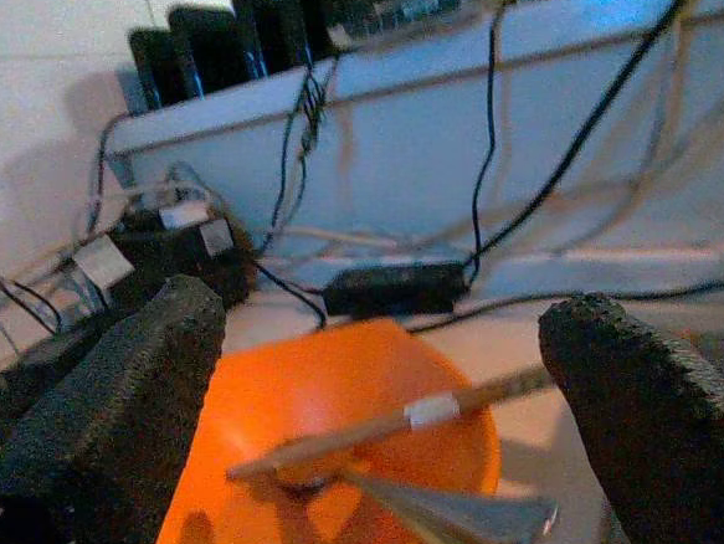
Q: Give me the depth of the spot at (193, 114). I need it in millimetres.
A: 582 mm
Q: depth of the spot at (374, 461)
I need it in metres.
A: 0.263 m
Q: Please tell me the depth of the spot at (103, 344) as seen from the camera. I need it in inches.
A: 2.8 in
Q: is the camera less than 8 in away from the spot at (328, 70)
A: no
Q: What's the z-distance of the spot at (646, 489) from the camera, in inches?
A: 2.9 in
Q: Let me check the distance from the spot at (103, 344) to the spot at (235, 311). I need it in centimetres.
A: 51.9 cm
